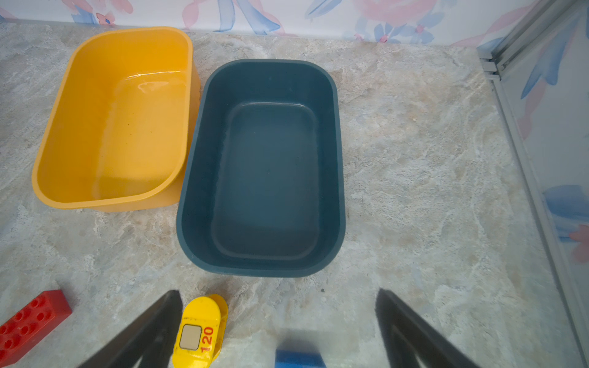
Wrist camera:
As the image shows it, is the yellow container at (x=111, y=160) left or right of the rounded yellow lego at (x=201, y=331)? left
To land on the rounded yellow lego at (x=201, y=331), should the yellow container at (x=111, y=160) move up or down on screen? down
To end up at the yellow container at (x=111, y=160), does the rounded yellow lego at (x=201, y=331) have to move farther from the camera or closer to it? farther
